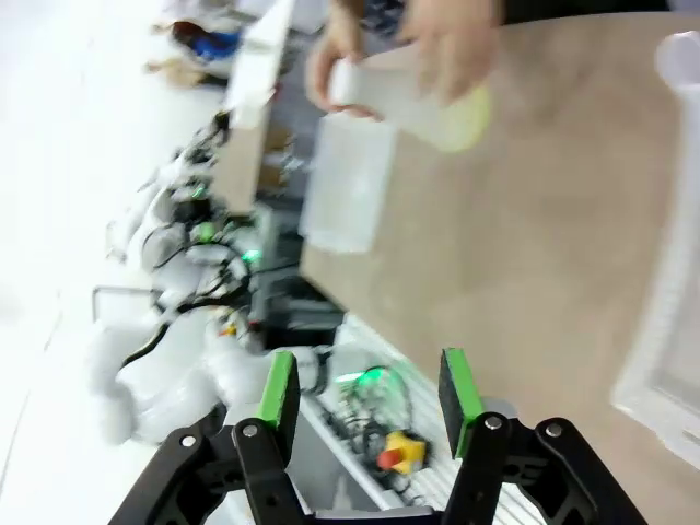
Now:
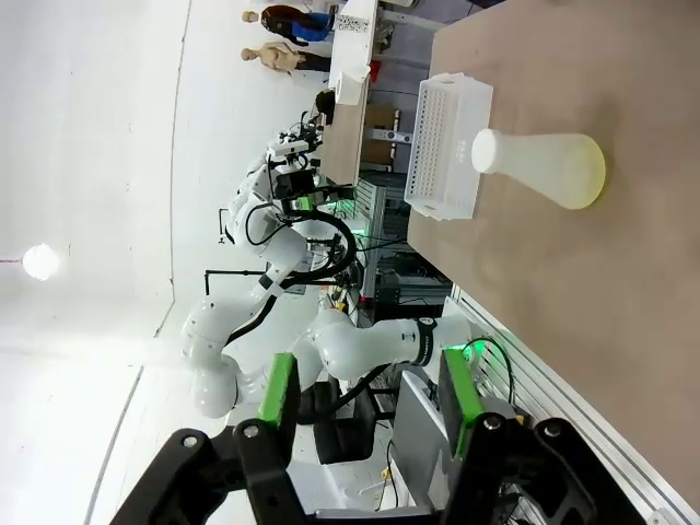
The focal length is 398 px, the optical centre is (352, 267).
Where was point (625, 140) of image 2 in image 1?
[527, 183]
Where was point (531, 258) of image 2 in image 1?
[428, 292]
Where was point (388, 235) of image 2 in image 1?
[280, 259]
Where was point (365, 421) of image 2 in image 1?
hidden
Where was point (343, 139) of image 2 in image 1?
[242, 162]
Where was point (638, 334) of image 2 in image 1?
[536, 364]
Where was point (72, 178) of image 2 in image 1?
out of view
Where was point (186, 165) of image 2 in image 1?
[80, 178]
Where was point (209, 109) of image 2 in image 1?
[108, 121]
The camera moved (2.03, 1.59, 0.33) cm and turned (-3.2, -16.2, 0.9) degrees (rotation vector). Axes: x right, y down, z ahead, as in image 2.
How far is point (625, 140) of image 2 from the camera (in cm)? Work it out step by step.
Same point in image 1: (527, 183)
Lens distortion: too large to triangulate
Estimated depth: about 39.3 cm
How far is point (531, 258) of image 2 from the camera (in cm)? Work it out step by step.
Same point in image 1: (428, 292)
Lens distortion: too large to triangulate
Estimated depth: about 58.8 cm
